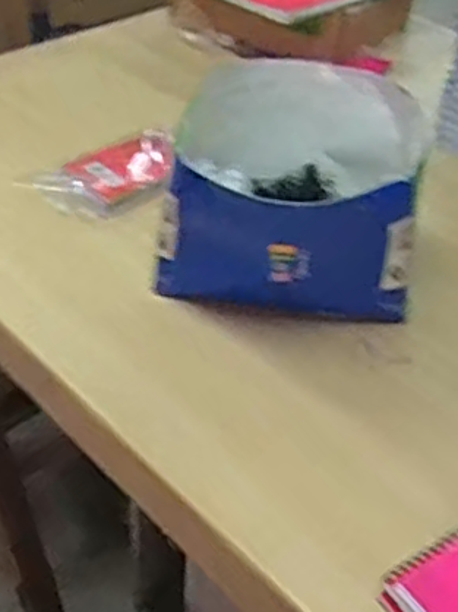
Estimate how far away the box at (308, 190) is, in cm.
72.1
